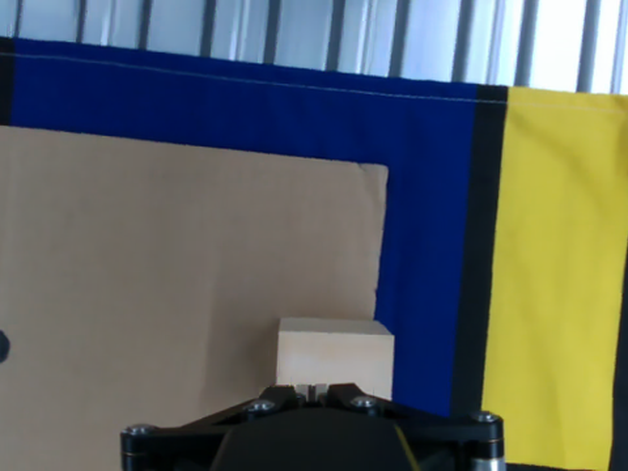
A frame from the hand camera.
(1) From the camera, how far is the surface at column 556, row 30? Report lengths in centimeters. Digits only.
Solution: 36.9
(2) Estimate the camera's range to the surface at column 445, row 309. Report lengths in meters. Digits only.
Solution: 0.366
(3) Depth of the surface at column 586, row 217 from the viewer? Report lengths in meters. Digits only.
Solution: 0.366
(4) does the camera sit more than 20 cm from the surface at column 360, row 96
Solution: Yes
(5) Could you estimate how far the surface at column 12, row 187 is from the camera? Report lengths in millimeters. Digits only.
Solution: 362
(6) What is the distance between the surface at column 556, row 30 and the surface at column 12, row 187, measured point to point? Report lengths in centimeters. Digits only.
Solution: 34.8
